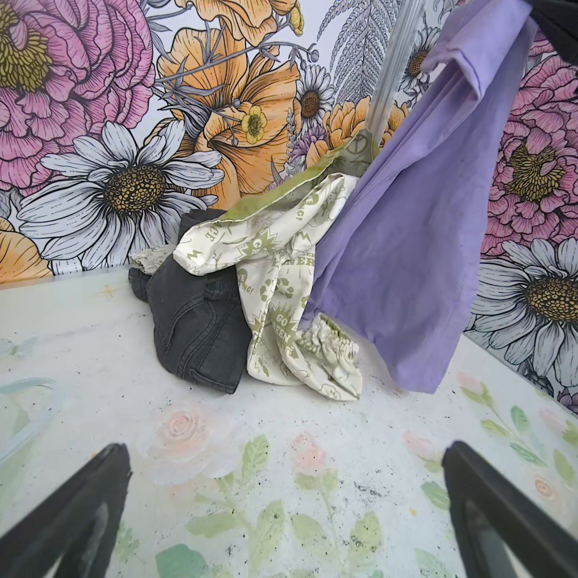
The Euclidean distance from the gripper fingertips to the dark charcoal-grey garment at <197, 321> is 336 mm.
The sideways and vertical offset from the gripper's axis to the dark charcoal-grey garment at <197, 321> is 111 mm left and 140 mm down.
